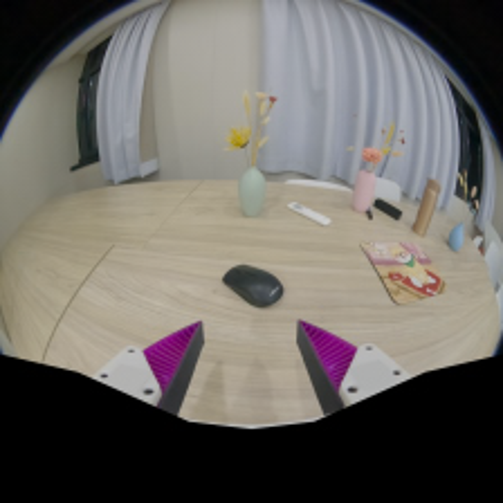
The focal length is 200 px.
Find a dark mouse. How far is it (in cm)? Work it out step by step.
Position in the image: (257, 286)
Opposite edges: (244, 296), (263, 271)
Span in the image = √((263 − 244)² + (296 − 271)²) = 31 px
Actual span ≈ 5.2 cm
Depth = focal length × actual span ÷ span in the image = 200 × 5.2 ÷ 31 = 33.5 cm
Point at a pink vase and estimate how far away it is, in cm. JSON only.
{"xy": [364, 191], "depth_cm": 54.5}
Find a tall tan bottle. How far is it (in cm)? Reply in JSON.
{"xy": [418, 227], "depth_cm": 50.0}
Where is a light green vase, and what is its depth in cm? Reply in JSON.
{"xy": [252, 185], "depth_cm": 46.6}
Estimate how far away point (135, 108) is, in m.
0.737
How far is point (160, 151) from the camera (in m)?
1.075
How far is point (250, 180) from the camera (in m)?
0.462
